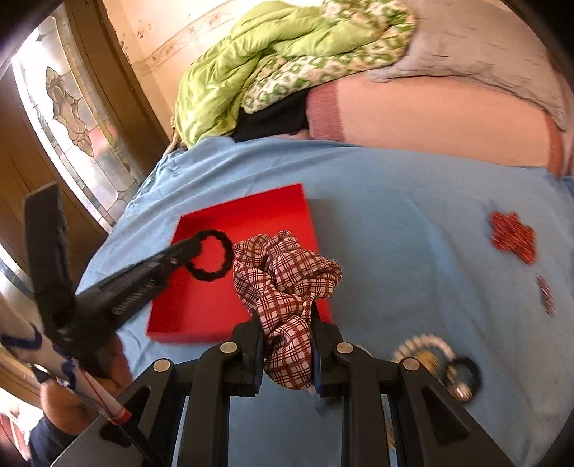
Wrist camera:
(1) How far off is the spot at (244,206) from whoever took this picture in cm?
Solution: 37.9 centimeters.
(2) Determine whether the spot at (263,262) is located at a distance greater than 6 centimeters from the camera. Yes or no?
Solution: Yes.
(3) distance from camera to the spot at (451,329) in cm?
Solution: 17.5 centimeters.
